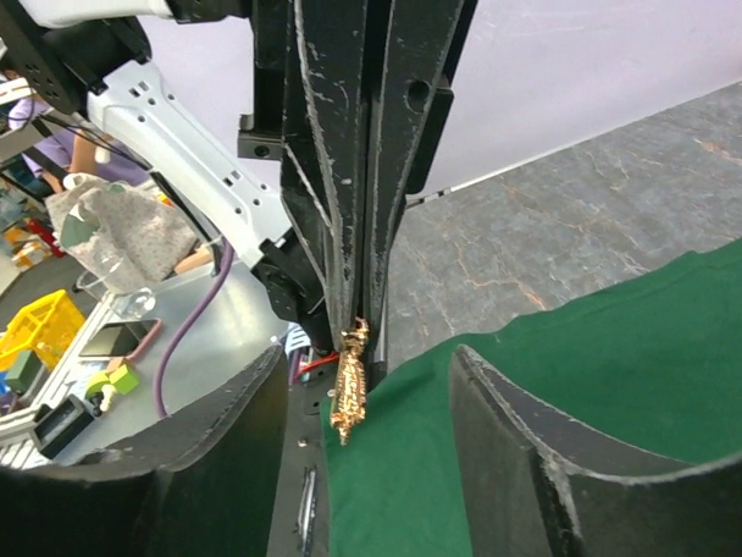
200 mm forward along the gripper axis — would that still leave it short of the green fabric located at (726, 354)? nope
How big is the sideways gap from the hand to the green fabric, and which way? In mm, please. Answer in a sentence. The lateral move that lines the hand up with the green fabric is 254 mm right.
